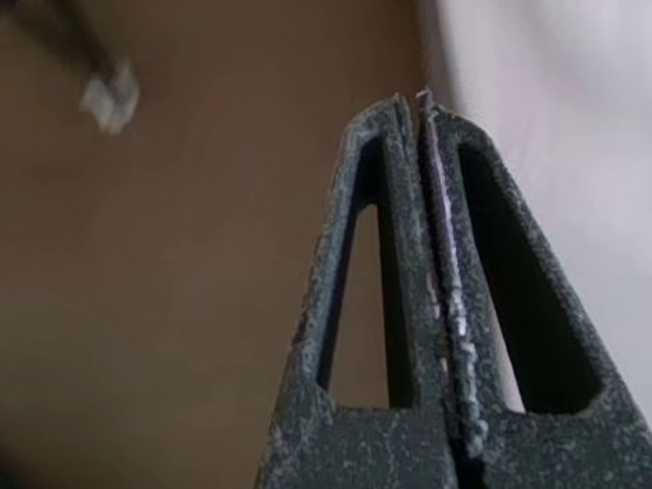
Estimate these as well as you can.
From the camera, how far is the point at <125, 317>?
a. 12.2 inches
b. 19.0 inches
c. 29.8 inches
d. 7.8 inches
c. 29.8 inches
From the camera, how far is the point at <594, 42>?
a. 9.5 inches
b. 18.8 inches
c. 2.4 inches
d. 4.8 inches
a. 9.5 inches
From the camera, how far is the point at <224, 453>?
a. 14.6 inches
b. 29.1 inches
b. 29.1 inches
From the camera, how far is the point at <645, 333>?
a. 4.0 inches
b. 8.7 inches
b. 8.7 inches
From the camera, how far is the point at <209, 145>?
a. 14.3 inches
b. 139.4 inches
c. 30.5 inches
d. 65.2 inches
c. 30.5 inches
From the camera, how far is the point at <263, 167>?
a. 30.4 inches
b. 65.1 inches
a. 30.4 inches
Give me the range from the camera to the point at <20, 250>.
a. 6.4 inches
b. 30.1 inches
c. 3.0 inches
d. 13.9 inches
b. 30.1 inches
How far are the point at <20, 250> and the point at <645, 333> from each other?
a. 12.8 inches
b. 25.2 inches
b. 25.2 inches
